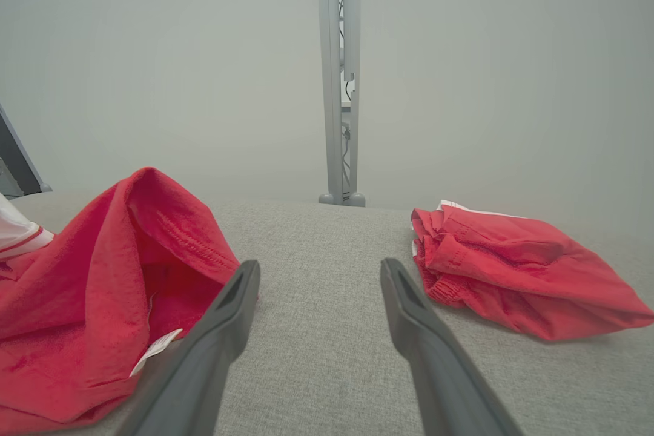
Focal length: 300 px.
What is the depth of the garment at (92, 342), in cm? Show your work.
Actual size ≈ 11.0 cm
Edges: (48, 243), (120, 402)
Size in pixels = √((120 - 48)² + (402 - 243)²) = 175 px
Depth = focal length × actual size / size in pixels = 300 × 11.0 / 175 = 18.9 cm
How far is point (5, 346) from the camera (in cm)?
18.4
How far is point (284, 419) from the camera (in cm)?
17.6
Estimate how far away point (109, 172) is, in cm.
88.7
